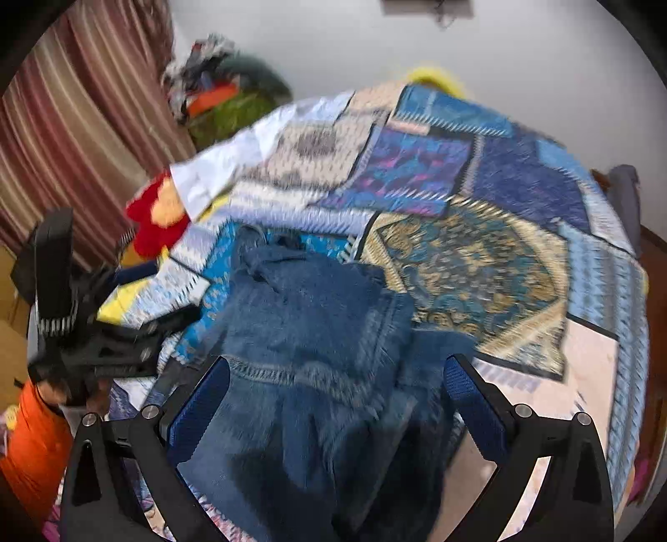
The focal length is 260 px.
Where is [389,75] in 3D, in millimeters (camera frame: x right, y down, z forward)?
(274, -1045, 969)

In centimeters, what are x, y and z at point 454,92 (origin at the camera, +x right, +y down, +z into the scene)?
(56.7, -90.3, 88.0)

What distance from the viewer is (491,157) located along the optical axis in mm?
332

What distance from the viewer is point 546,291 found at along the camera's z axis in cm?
19.5

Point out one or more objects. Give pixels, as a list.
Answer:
- crumpled jeans (317, 334)

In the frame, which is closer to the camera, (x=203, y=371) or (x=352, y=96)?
(x=203, y=371)

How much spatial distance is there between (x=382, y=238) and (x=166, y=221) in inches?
20.47

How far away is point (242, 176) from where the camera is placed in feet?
1.79

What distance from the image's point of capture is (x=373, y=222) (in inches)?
11.12

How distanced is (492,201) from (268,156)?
50.5 centimetres

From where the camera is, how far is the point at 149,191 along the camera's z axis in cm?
53.1

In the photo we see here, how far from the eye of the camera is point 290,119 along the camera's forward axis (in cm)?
58.8

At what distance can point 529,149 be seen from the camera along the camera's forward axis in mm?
319

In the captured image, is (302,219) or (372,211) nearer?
(372,211)

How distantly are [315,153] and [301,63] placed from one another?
1.16 meters

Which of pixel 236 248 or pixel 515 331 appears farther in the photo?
pixel 236 248

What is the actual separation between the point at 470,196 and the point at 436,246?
100 millimetres

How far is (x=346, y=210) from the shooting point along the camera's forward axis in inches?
12.52
